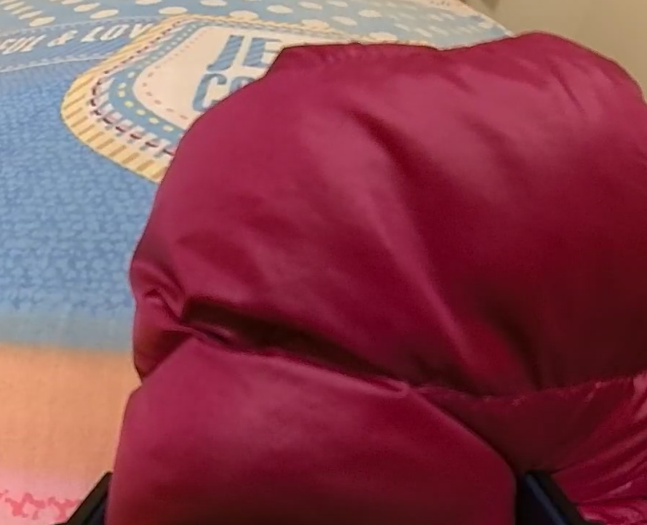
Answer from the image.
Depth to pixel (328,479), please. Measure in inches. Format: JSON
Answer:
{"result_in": 2.6}
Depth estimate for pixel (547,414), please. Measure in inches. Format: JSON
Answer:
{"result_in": 3.4}
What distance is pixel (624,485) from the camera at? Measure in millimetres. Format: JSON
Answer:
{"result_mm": 98}
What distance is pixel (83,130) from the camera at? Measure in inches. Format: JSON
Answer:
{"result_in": 9.0}
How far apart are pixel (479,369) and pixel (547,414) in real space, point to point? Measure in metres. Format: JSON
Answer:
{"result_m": 0.025}
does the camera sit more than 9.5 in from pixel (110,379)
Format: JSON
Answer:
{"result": false}
